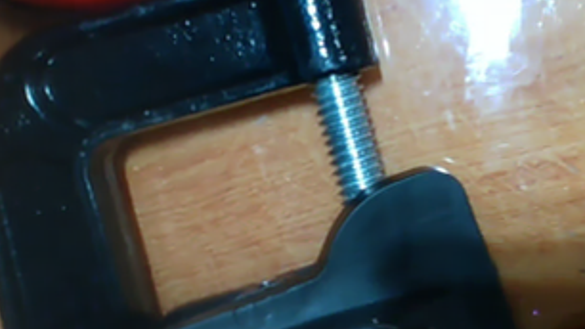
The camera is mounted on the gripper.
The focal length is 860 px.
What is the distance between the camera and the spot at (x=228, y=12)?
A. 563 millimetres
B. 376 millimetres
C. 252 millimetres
C
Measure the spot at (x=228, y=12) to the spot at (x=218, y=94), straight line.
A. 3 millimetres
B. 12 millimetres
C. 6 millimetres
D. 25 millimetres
D
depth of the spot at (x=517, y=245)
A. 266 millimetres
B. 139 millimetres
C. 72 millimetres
A
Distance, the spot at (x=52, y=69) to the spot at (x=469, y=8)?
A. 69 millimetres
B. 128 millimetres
B
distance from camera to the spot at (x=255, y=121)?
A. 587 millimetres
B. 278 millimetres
B
